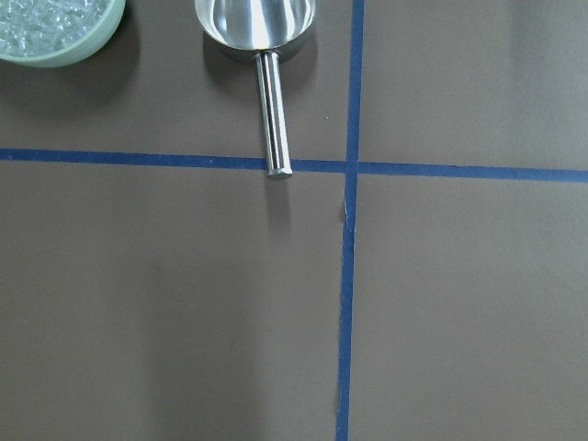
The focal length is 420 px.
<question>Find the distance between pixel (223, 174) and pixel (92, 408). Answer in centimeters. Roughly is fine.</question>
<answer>22</answer>
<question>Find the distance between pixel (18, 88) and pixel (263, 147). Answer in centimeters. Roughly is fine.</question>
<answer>21</answer>
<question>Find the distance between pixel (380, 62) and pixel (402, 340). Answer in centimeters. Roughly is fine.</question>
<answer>23</answer>
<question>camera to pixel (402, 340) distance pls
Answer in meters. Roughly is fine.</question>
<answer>0.35</answer>
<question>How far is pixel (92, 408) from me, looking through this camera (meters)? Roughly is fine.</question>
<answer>0.35</answer>
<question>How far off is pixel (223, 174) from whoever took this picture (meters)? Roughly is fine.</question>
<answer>0.36</answer>
